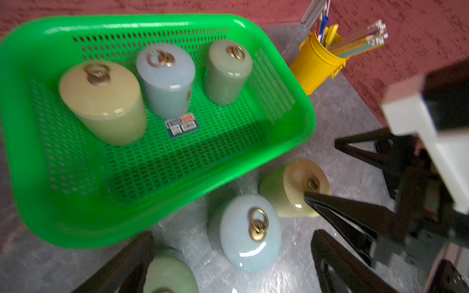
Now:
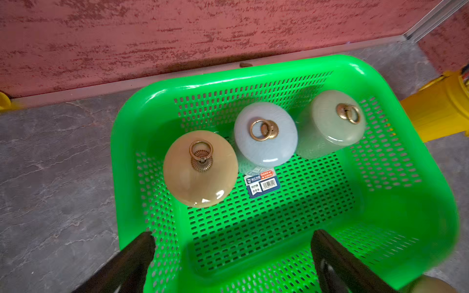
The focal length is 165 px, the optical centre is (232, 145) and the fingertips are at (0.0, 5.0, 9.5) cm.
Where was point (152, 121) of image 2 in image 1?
[52, 61]
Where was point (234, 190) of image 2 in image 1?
[155, 133]
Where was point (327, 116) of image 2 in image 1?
[220, 54]
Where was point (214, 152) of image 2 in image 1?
[111, 71]
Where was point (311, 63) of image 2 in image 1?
[205, 17]
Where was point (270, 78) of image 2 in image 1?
[171, 27]
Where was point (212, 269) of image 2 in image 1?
[134, 197]
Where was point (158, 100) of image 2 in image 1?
[54, 37]
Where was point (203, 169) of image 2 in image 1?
[100, 84]
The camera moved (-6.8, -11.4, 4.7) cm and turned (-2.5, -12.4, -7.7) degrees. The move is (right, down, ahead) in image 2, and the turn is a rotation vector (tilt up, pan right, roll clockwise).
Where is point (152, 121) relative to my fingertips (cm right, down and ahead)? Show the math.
In image 1: (52, 61)
Lens distortion: small
Without the rotation = (52, 61) rotated by (2.5, 12.4, 7.7) degrees = (124, 49)
Disparity in y = 49 - 121 = -72 px
Pixels from centre = 49 - 145 = -96 px
Depth = (focal length * move down - pixels from centre * move ahead) / disparity = (165 * (-11.4) - (-96) * 4.7) / (-72) = (-1881 - (-451.2)) / (-72) = -1429.8 / (-72) = 19.9 cm
Right of the camera ≈ -9.7 cm
Down from the camera ≈ -2.7 cm
From the fingertips = (right, down, depth) - fingertips = (-9.7, -2.7, 19.9) - (0.0, 5.0, 9.5) = (-9.7, -7.7, 10.4) cm
Would the fingertips close on that exact spot? no
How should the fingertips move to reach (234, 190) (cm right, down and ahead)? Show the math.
In image 1: (155, 133)
Lens distortion: small
Without the rotation = (155, 133) rotated by (2.5, 12.4, 7.7) degrees = (197, 120)
Disparity in y = 120 - 190 = -70 px
Pixels from centre = 120 - 145 = -25 px
Depth = (focal length * move down - pixels from centre * move ahead) / disparity = (165 * (-11.4) - (-25) * 4.7) / (-70) = (-1881 - (-117.5)) / (-70) = -1763.5 / (-70) = 25.2 cm
Right of the camera ≈ 0.3 cm
Down from the camera ≈ 6.5 cm
From the fingertips = (right, down, depth) - fingertips = (0.3, 6.5, 25.2) - (0.0, 5.0, 9.5) = (0.3, 1.5, 15.7) cm
Would the fingertips close on that exact spot? no
